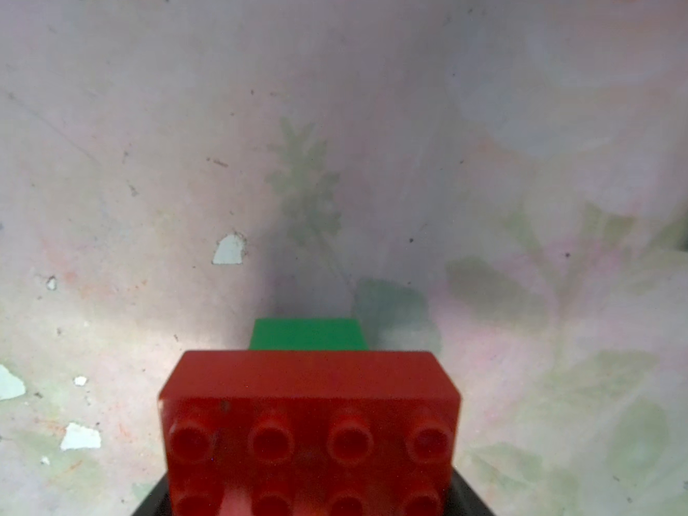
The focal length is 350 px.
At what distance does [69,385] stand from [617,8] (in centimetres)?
20.6

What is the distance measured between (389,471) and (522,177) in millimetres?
92

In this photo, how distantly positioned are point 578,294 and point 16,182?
0.19m

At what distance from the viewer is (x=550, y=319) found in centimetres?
13.8

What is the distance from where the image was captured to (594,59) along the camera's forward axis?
0.374ft

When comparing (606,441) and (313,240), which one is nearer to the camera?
(313,240)

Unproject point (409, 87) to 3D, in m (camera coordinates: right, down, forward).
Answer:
(0.018, -0.046, 0.107)

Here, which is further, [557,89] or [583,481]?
[583,481]

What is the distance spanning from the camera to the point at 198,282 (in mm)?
112

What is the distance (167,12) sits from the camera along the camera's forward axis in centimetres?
9.1

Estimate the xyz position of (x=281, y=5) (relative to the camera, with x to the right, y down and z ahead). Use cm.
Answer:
(-1.7, -6.3, 9.6)

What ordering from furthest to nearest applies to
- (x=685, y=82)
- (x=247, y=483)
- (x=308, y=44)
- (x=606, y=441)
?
(x=606, y=441) > (x=685, y=82) > (x=308, y=44) > (x=247, y=483)

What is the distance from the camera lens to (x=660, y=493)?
0.574 feet

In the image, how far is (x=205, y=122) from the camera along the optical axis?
0.10 meters

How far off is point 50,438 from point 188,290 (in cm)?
8.3

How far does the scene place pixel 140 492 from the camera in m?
0.13

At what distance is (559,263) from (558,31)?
0.07 m

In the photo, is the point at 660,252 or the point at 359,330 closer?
the point at 359,330

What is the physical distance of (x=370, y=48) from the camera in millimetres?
103

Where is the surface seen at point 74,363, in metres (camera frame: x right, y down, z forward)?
(-0.097, 0.036, 0.113)

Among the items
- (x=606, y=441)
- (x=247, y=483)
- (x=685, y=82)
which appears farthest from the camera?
(x=606, y=441)

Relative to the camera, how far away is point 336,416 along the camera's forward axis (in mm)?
70

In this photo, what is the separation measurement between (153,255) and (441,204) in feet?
0.31
